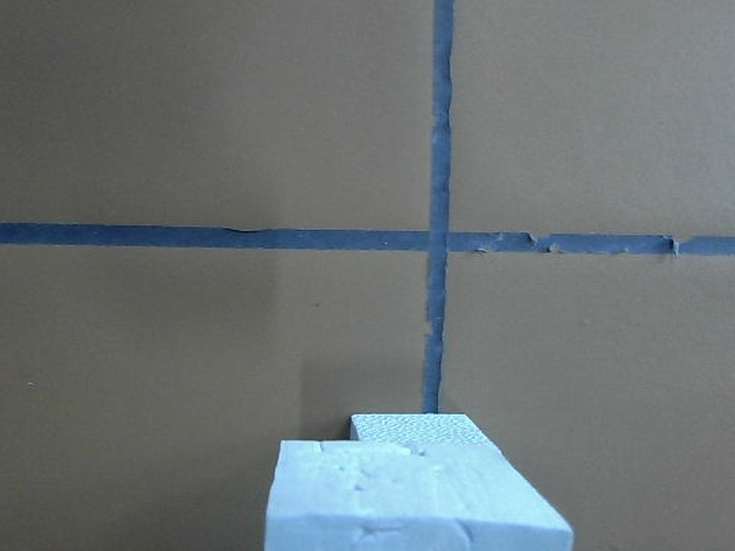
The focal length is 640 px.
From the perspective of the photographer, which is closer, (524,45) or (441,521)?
(441,521)

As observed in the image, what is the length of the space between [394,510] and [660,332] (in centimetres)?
22.9

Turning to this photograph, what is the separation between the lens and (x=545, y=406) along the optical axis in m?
0.34

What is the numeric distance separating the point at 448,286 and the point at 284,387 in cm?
9.7

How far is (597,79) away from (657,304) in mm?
121

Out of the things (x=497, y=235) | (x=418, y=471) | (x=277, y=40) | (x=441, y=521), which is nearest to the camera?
(x=441, y=521)

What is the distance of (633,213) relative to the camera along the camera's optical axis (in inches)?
13.18

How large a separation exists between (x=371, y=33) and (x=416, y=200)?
0.08m

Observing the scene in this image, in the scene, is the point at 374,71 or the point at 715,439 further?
the point at 715,439

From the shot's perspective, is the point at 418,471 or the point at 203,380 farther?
the point at 203,380

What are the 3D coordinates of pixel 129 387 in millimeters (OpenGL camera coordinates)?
(-115, -54, -305)

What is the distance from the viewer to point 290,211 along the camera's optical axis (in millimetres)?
310

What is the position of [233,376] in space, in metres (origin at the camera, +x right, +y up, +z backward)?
(-0.066, -0.050, -0.311)

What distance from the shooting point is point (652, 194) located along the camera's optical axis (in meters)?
0.34

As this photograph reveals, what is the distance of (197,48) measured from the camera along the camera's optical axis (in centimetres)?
30.0

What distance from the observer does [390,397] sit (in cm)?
32.3

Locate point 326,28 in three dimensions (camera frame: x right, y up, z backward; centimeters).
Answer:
(-2.0, 11.8, -30.7)

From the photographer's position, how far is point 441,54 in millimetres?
316

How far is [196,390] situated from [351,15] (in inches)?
7.72

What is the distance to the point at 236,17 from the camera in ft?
0.99

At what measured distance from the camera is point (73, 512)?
11.99 inches

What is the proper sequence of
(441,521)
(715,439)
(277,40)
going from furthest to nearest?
(715,439), (277,40), (441,521)

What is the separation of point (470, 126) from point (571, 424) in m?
0.16
